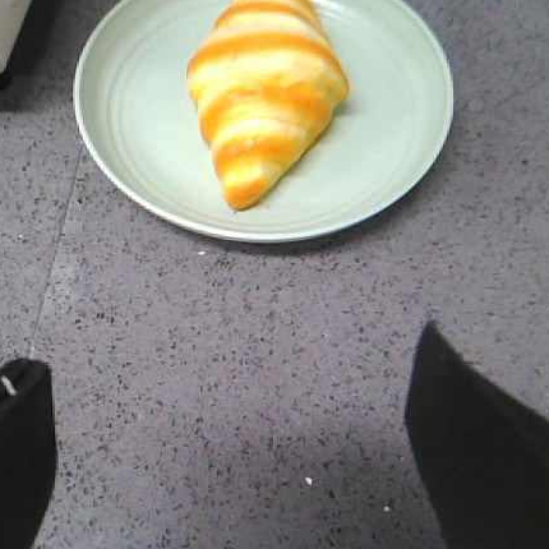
For alignment with the bread, what lateral step should the arm take? Answer in millimeters. No need to be exact. Answer: 21 mm to the right.
Which way, up or down in its own camera frame, should the end effector shift to point directly at the bread? Answer: Up.
Robot, how far forward along the approach axis is the bread from your fingertips? Answer in millimeters. No need to be exact. Answer: About 214 mm.
